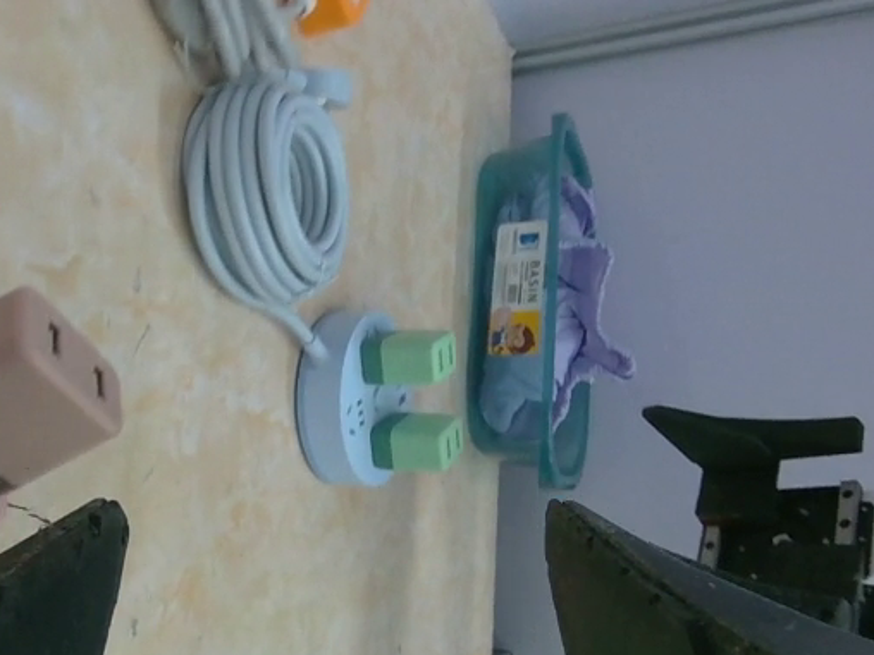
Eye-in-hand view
required jaw opening for the green block-shaped plastic plug at 417,439 = 0.035 m
physical length of the green block-shaped plastic plug at 417,439 = 0.056 m
estimated depth of the green block-shaped plastic plug at 417,439 = 0.443 m
